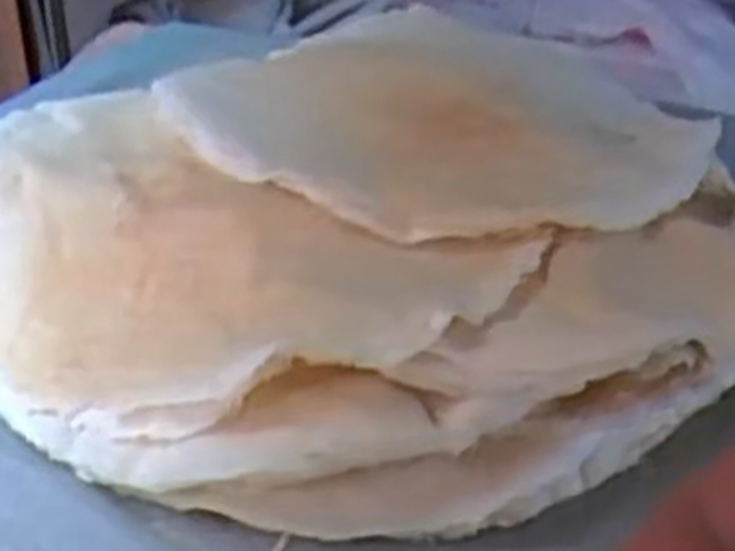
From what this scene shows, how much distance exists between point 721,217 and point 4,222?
0.432 meters

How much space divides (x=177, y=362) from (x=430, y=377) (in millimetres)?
141

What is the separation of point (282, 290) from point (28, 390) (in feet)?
0.481

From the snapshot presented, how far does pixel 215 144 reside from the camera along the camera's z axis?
0.742m

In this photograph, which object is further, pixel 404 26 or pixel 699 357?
pixel 404 26

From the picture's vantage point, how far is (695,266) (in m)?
0.702

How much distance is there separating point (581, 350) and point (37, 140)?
36.5 centimetres

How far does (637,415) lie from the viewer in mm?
660

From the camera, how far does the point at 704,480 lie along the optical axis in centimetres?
39.9

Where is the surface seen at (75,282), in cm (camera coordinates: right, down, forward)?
(-16.3, 0.4, 69.7)

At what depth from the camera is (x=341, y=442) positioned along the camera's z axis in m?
0.592

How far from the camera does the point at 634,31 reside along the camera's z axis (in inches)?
94.11

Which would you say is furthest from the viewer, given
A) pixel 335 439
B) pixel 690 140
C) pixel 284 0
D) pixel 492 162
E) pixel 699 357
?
pixel 284 0

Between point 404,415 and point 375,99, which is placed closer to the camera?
point 404,415

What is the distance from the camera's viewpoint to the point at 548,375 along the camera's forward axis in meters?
0.617

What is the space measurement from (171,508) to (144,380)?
6.9 cm

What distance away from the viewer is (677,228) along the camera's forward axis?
2.421 ft

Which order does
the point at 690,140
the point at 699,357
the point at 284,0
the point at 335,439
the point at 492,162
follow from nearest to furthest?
the point at 335,439 < the point at 699,357 < the point at 492,162 < the point at 690,140 < the point at 284,0

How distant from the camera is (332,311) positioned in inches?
24.91

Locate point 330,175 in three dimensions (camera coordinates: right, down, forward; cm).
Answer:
(-2.1, -5.7, 71.0)

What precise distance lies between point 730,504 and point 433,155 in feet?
1.289

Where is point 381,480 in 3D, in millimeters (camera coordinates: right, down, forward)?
(7, 102, 623)

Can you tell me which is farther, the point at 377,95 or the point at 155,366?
the point at 377,95
